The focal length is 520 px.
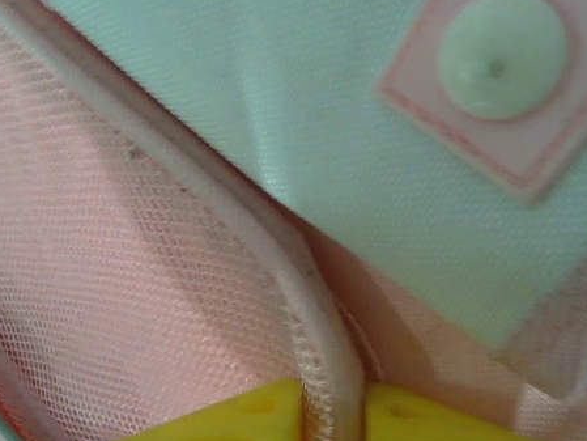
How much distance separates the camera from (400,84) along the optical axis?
61 mm

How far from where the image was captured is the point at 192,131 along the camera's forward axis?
0.090 m

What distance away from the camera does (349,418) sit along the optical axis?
7.9cm

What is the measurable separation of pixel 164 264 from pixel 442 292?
0.054 metres

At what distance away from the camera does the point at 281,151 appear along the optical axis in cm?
7.2

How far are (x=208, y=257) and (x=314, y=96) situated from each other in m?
0.038

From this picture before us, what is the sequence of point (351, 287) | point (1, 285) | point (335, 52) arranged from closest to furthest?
point (335, 52) → point (351, 287) → point (1, 285)

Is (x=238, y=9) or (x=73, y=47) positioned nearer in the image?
(x=238, y=9)

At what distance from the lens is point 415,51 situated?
0.060 m

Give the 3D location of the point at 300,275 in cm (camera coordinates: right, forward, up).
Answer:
(0.1, 8.1, -0.9)

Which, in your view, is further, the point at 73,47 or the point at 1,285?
the point at 1,285

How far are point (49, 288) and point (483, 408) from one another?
9.6cm

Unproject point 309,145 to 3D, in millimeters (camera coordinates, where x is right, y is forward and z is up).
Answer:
(2, 69, 10)

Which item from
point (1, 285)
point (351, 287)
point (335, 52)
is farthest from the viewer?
point (1, 285)

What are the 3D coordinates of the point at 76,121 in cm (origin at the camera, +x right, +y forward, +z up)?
(-4.2, 10.2, 1.9)

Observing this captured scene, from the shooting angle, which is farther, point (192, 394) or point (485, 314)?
point (192, 394)

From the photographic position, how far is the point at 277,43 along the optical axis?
68 mm

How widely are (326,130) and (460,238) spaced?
2.2cm

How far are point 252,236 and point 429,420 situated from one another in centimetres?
3.8

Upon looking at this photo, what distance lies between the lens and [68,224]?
0.112 m

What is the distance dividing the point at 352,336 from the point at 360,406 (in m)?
0.013

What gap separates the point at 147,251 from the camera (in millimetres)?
100

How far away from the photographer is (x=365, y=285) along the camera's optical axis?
0.085 m
